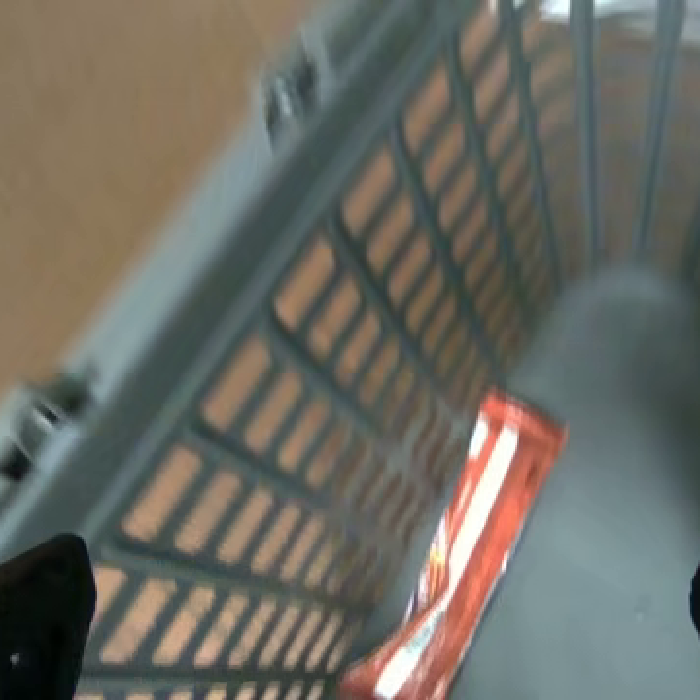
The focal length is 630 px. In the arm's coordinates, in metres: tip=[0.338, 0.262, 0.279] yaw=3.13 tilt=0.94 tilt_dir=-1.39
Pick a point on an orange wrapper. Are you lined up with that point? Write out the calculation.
Orange wrapper: pixel (407, 671)
Going straight down, the gripper lands at: (510, 635)
Offset right in the image ≈ -0.049 m
Offset up in the image ≈ -0.017 m
Image right, in the arm's axes = (cos(yaw), sin(yaw)) = (cos(3.13), sin(3.13)) = (-1.000, 0.012)
Image up, in the arm's axes = (-sin(yaw), cos(yaw)) = (-0.012, -1.000)
Move = offset right * image right + offset up * image up = -0.049 * (-1.000, 0.012) + (-0.017) * (-0.012, -1.000) = (0.049, 0.016) m
Goal = tip + move = (0.338, 0.262) + (0.049, 0.016) = (0.387, 0.278) m
Length of the move = sqrt(0.049^2 + 0.016^2) = 0.052 m
Lined up (within 0.02 m)? 0.052 >= 0.02, so no
